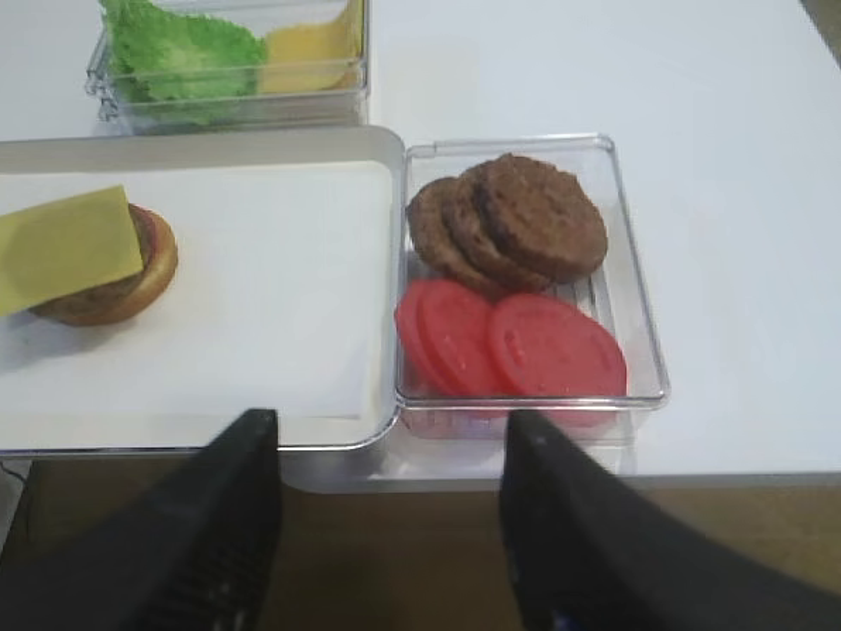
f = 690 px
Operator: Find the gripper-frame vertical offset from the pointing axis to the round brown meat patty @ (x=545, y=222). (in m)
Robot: You'd move 0.030 metres down.
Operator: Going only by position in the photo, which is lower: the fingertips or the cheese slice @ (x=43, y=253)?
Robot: The fingertips are lower in the photo.
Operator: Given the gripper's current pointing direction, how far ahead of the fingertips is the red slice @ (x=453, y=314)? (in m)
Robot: It's 0.242 metres.
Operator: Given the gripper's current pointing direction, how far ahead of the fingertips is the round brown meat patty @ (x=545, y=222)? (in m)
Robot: It's 0.295 metres.
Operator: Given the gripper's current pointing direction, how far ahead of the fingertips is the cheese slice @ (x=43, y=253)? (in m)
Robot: It's 0.303 metres.
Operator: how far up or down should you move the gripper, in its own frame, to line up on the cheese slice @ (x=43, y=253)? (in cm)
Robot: Move the gripper 5.1 centimetres down.
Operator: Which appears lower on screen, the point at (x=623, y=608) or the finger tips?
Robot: The point at (x=623, y=608) is lower in the frame.
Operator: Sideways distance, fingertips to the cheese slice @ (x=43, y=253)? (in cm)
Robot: It's 21.0 centimetres to the left.
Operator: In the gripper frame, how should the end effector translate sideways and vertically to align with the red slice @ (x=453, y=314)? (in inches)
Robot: Move the gripper 1.4 inches to the right and 2.6 inches down.
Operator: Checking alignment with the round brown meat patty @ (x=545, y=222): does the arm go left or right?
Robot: Should be right.
